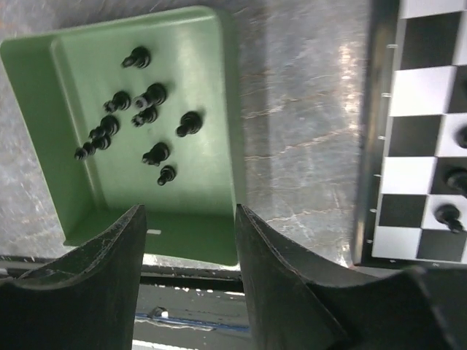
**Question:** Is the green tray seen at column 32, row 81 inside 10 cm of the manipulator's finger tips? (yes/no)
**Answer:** No

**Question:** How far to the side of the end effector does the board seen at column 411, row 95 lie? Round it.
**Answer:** Probably 15 cm to the right.

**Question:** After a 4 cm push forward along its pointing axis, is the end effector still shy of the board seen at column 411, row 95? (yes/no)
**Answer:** Yes

